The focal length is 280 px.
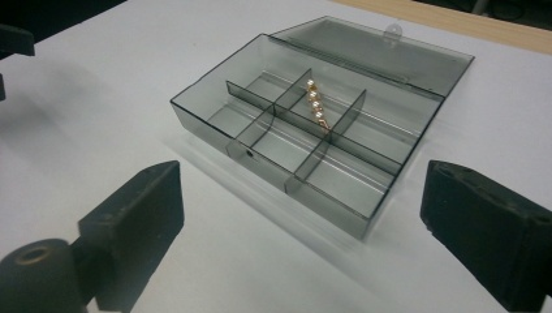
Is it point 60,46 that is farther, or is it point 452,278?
point 60,46

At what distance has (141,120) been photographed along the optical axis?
294 millimetres

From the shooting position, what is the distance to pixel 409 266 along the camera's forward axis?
18.3 cm

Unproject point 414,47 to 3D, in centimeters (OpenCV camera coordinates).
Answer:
(15.6, -12.1, 31.5)

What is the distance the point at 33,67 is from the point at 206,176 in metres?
0.329

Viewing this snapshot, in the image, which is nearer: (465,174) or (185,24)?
(465,174)

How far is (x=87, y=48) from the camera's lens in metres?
0.395

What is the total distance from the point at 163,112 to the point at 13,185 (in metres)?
0.147

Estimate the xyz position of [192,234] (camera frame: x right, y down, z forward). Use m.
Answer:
(-0.063, 0.059, 0.213)

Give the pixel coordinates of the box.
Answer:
(215, 118)

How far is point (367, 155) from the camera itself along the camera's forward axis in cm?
21.7

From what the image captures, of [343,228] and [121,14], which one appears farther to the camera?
[121,14]

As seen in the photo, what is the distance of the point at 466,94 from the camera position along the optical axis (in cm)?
27.1

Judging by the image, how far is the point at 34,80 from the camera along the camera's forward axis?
35.9 centimetres

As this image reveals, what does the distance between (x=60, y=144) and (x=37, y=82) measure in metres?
0.135

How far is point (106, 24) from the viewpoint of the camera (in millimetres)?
437

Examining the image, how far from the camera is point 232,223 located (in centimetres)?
21.4

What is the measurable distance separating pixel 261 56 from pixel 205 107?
0.085 metres
